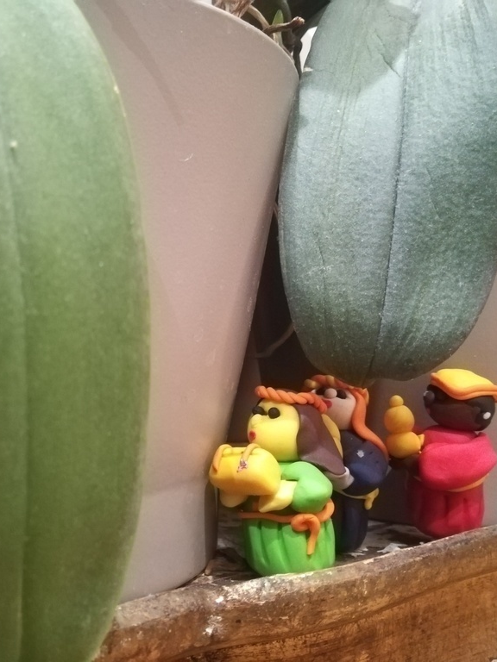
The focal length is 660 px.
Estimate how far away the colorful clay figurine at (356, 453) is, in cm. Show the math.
Endpoints: (319, 374), (354, 551)
Physical span ≈ 5.0 cm
Apparent span = √((354 - 319)² + (551 - 374)²) = 180 px
Distance = focal length × physical span / apparent span = 660 × 5.0 / 180 = 18.3 cm
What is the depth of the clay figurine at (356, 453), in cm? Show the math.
Endpoints: (319, 374), (355, 550)
Physical span ≈ 5.0 cm
Apparent span = √((355 - 319)² + (550 - 374)²) = 180 px
Distance = focal length × physical span / apparent span = 660 × 5.0 / 180 = 18.3 cm
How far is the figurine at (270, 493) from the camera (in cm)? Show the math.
Endpoints: (275, 388), (275, 575)
Physical span ≈ 4.7 cm
Apparent span = 575 - 388 = 187 px
Distance = focal length × physical span / apparent span = 660 × 4.7 / 187 = 16.6 cm
